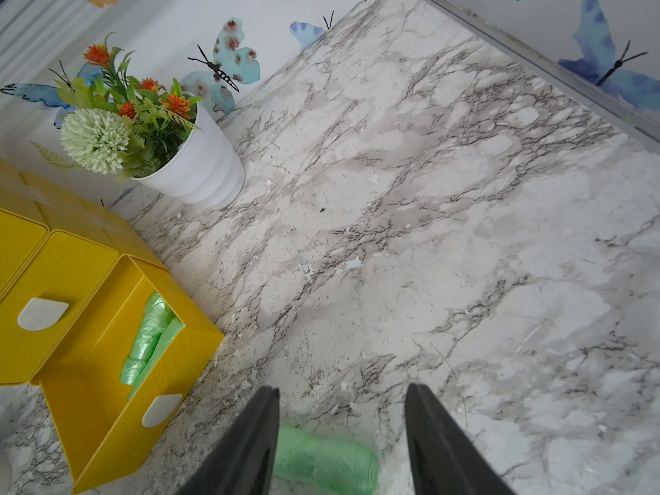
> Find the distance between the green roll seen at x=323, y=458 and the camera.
Around 239mm.
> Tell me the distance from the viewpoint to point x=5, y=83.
Around 388mm.
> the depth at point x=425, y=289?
Around 285mm.
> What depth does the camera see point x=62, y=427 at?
Around 331mm.
